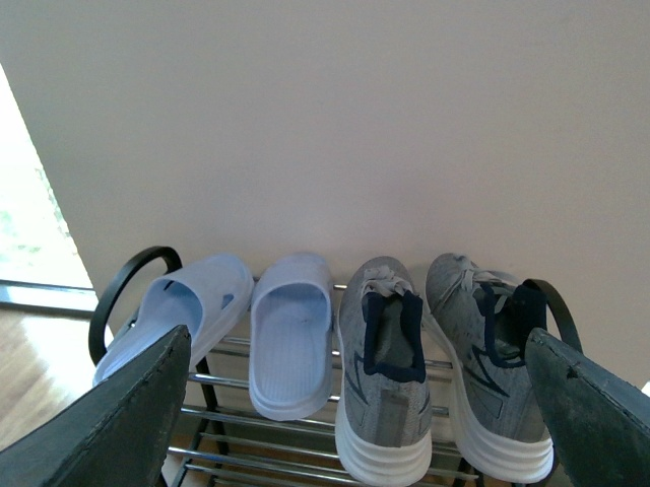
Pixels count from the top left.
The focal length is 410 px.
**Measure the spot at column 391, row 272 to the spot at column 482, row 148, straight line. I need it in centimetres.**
19.5

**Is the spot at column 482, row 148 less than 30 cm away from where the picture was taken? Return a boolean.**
false

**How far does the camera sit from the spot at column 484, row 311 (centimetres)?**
30.9

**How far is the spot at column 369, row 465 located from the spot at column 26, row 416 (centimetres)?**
101.3

